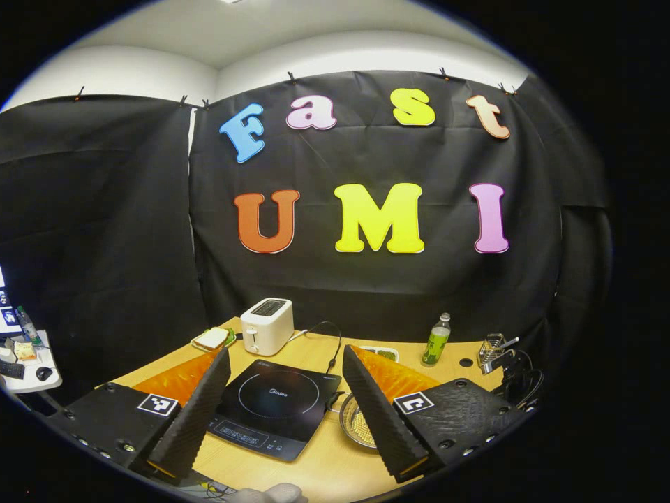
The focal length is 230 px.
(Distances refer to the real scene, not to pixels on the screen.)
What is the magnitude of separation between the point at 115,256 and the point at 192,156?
2.516ft

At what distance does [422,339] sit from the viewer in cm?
82.1

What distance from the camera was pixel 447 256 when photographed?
775 mm

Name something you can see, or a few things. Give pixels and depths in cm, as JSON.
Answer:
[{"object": "induction cooktop", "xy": [273, 409], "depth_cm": 35.4}]

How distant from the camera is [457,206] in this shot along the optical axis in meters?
0.747

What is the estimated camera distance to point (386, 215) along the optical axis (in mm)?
820

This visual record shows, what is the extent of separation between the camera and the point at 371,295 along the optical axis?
33.59 inches

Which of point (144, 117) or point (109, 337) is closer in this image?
point (109, 337)

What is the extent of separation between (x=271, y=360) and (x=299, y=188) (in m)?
0.745

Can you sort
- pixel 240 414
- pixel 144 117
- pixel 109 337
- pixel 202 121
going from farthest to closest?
pixel 202 121 → pixel 144 117 → pixel 109 337 → pixel 240 414

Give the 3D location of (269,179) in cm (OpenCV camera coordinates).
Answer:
(-27.8, -36.4, 90.4)

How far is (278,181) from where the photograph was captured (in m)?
0.897

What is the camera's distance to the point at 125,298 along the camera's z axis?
0.628 m

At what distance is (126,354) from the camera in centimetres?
57.5

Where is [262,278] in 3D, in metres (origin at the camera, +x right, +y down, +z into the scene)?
(-0.321, 0.136, 0.944)

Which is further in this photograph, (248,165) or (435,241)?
(248,165)

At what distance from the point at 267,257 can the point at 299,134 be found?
0.639 metres

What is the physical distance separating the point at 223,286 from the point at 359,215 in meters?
0.745
